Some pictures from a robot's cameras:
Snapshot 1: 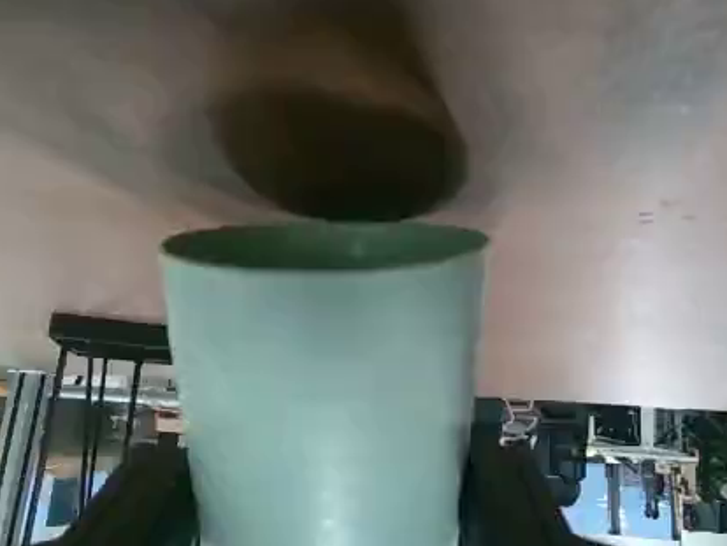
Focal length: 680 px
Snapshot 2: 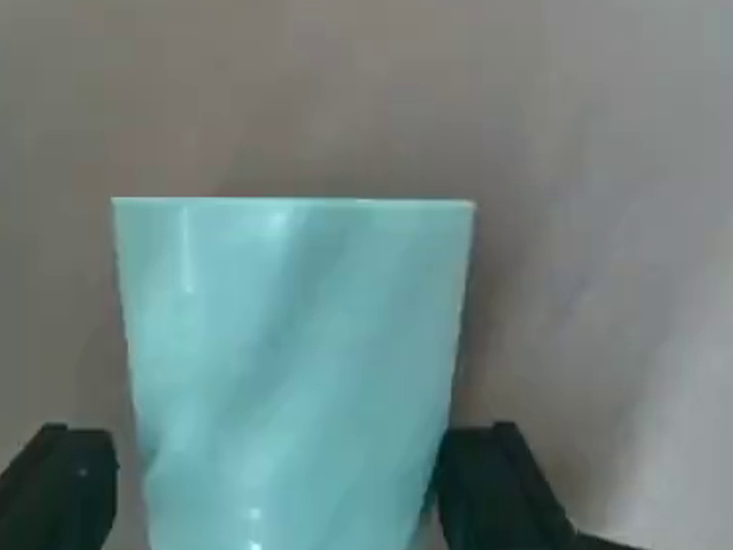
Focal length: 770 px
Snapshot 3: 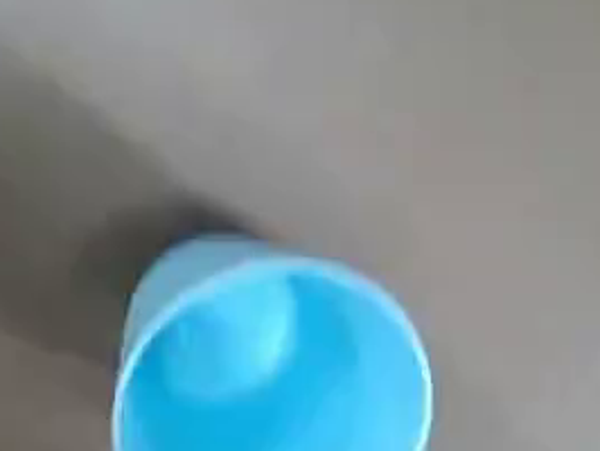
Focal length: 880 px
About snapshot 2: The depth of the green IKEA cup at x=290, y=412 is 0.135 meters.
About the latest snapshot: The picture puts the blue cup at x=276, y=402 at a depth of 0.267 meters.
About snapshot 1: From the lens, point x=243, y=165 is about 0.153 meters away.
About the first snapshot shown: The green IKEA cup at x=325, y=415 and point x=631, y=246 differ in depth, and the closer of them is the green IKEA cup at x=325, y=415.
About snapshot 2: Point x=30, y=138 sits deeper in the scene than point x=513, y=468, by 0.070 meters.
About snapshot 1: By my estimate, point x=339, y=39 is 0.101 meters from the camera.
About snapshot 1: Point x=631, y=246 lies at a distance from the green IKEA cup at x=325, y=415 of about 0.120 meters.
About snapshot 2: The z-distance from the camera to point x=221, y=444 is 0.138 meters.
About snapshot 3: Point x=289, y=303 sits 0.277 meters from the camera.
